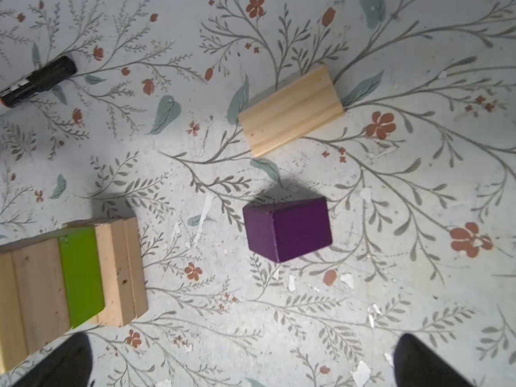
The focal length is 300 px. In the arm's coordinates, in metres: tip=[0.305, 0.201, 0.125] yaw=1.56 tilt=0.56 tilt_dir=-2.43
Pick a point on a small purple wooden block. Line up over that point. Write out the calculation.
Small purple wooden block: pixel (287, 229)
Spot straight below the gripper: (301, 257)
Offset right in the picture ≈ -0.007 m
Offset up in the picture ≈ 0.017 m
Picture right, in the arm's axes = (cos(yaw), sin(yaw)) = (cos(1.56), sin(1.56)) = (0.011, 1.000)
Picture up, in the arm's axes = (-sin(yaw), cos(yaw)) = (-1.000, 0.011)
Move = offset right × picture right + offset up × picture up = -0.007 × (0.011, 1.000) + 0.017 × (-1.000, 0.011) = (-0.017, -0.007) m
Target = tip + move = (0.305, 0.201) + (-0.017, -0.007) = (0.288, 0.194) m
Length of the move = √((-0.017)² + (-0.007)²) = 0.018 m
Lined up before moving (within 0.02 m)? 0.018 < 0.02, so yes
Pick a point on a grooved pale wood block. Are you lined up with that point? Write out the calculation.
Grooved pale wood block: pixel (302, 107)
Spot straight below the gripper: (301, 257)
Offset right in the picture ≈ 0.000 m
Offset up in the picture ≈ 0.084 m
Picture right, in the arm's axes = (cos(yaw), sin(yaw)) = (cos(1.56), sin(1.56)) = (0.011, 1.000)
Picture up, in the arm's axes = (-sin(yaw), cos(yaw)) = (-1.000, 0.011)
Move = offset right × picture right + offset up × picture up = 0.000 × (0.011, 1.000) + 0.084 × (-1.000, 0.011) = (-0.084, 0.001) m
Target = tip + move = (0.305, 0.201) + (-0.084, 0.001) = (0.221, 0.202) m
Length of the move = √((-0.084)² + 0.001²) = 0.084 m
Lined up (within 0.02 m)? 0.084 ≥ 0.02, so no
